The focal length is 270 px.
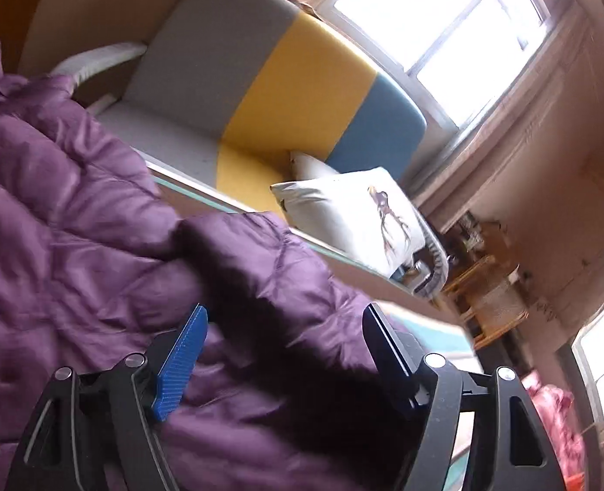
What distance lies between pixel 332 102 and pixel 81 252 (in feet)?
2.953

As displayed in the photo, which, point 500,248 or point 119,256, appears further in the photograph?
point 500,248

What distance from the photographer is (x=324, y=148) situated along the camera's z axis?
91.0cm

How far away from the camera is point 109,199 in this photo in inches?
4.89

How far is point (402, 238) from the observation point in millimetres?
707

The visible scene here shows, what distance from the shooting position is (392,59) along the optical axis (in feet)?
3.244

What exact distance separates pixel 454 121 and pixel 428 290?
1.038 m

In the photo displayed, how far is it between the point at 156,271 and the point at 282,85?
0.805m

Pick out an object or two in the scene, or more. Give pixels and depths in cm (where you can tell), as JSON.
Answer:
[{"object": "bright window", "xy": [438, 7]}, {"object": "white printed pillow", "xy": [356, 211], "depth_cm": 60.3}, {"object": "jacket", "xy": [47, 211]}, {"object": "wooden stand", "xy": [486, 289], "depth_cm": 120.6}]

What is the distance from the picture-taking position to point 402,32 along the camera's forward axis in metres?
0.903

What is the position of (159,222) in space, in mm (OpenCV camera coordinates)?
(-84, -13, 141)

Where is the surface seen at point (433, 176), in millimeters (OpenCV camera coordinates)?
(717, -365, 1278)

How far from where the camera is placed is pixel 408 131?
97.9 centimetres

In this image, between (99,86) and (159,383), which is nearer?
(159,383)

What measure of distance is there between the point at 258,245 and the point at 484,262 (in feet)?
4.646

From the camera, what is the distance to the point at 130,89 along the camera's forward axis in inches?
22.77

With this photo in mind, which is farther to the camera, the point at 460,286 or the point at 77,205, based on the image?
the point at 460,286

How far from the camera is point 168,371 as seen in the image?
6.9 cm
